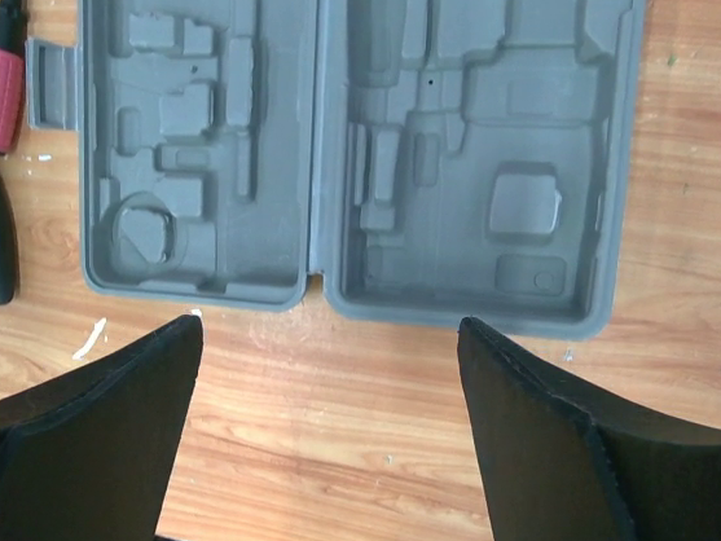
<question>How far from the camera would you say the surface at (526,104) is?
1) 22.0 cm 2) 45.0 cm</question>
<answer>1</answer>
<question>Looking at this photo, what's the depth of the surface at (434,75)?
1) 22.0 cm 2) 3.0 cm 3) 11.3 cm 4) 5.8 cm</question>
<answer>1</answer>
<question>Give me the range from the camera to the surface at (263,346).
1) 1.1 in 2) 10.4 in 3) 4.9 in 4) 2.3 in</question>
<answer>2</answer>
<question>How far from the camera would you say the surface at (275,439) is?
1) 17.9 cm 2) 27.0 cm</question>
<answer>2</answer>
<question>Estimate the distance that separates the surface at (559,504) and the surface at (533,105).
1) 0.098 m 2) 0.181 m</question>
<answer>2</answer>
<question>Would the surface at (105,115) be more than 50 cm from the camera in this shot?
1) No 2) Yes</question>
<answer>1</answer>
